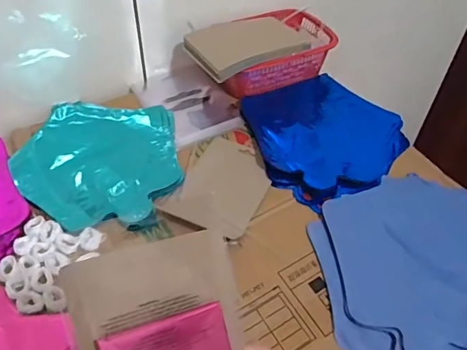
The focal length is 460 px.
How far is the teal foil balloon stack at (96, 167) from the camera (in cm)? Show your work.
Endpoints: (8, 168), (182, 168)
Physical size ~ 24.2 cm
Size in the image = 182 - 8 = 174 px
Depth = focal length * physical size / size in the image = 460 * 24.2 / 174 = 64.0 cm
